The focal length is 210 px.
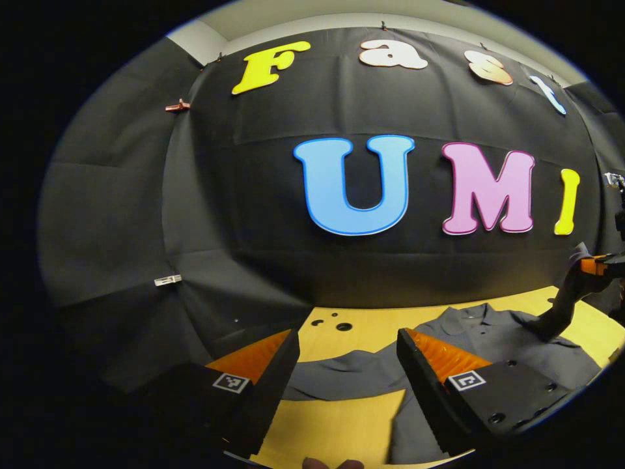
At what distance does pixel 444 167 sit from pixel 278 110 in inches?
21.24

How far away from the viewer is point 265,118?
56.3 centimetres

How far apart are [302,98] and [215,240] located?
0.60 meters

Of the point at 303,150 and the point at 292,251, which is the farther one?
the point at 292,251

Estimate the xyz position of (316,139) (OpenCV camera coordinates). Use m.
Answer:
(0.001, -0.312, 0.545)

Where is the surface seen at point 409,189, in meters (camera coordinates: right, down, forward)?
(0.266, -0.146, 0.520)

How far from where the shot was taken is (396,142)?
494mm

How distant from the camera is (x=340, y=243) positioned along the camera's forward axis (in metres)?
0.61

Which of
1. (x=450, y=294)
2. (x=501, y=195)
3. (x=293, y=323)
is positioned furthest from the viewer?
(x=293, y=323)

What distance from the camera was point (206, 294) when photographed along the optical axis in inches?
24.90

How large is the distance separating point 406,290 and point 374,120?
61.7 cm

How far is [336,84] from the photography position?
49.0cm

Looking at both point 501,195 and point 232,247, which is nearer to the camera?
point 501,195

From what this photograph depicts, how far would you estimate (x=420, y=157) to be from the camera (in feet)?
1.61

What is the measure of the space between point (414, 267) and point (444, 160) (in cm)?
38.1

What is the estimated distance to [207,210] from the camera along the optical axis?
660 millimetres

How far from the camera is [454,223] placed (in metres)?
0.50

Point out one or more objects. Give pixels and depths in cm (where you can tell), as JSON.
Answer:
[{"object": "grey collared shirt", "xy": [502, 342], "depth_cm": 29.8}, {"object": "yellow wooden table", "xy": [333, 430]}]
